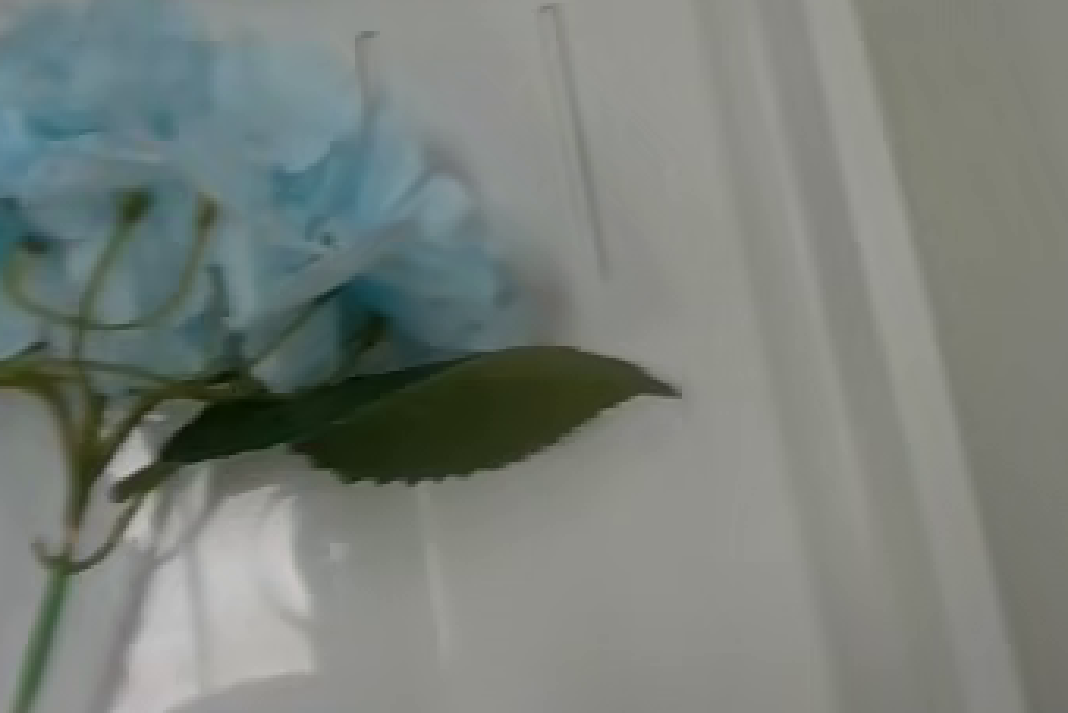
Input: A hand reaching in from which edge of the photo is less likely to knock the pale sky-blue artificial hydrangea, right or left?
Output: right
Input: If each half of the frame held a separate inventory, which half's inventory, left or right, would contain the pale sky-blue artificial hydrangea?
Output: left
